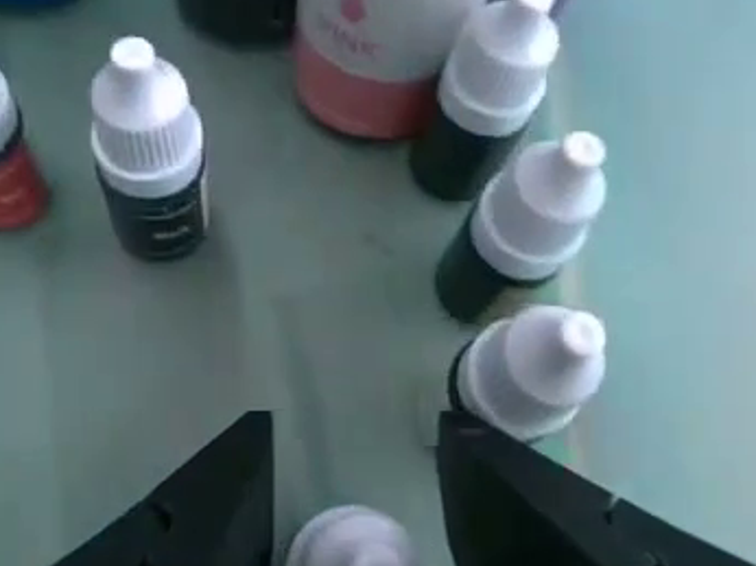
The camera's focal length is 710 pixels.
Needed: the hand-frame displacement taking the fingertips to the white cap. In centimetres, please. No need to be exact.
left 0, then down 1, then back 2
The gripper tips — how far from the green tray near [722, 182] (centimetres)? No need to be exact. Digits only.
12
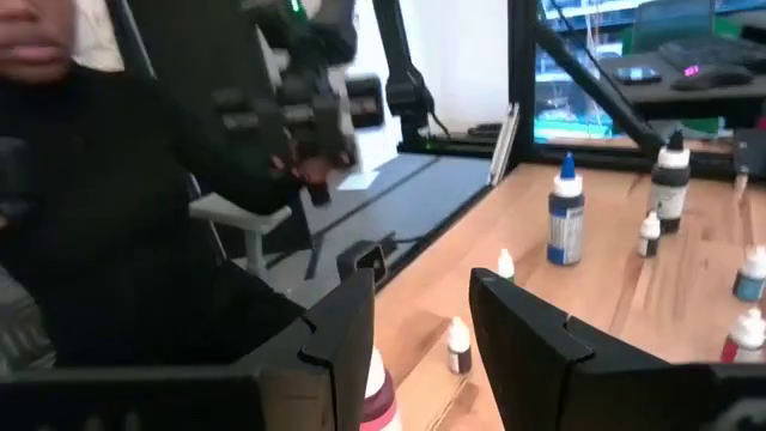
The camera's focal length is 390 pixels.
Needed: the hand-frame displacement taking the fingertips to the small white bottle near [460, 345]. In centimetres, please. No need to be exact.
right 4, then down 14, then forward 15
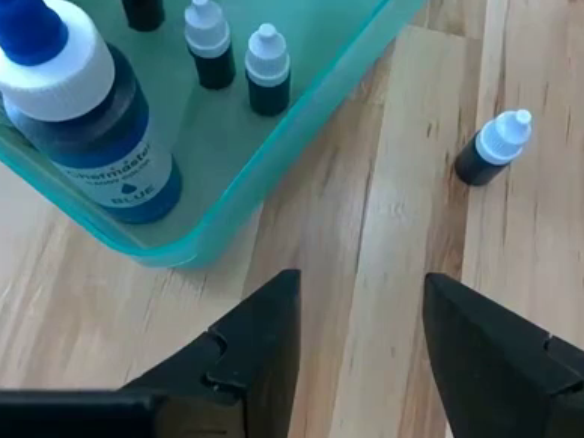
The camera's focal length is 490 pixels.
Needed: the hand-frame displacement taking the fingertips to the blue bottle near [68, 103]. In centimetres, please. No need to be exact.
left 8, then up 4, then forward 3
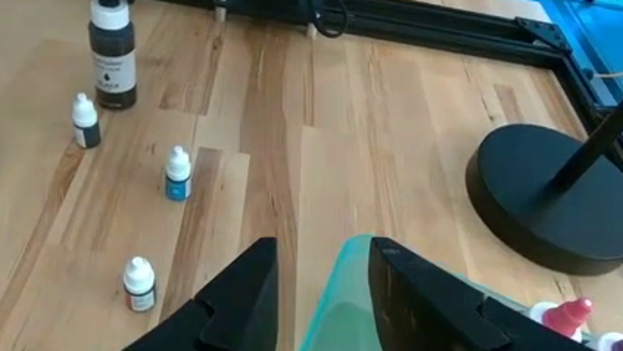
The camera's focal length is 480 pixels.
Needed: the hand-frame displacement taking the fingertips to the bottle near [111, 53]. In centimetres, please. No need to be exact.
left 15, then up 1, then forward 30
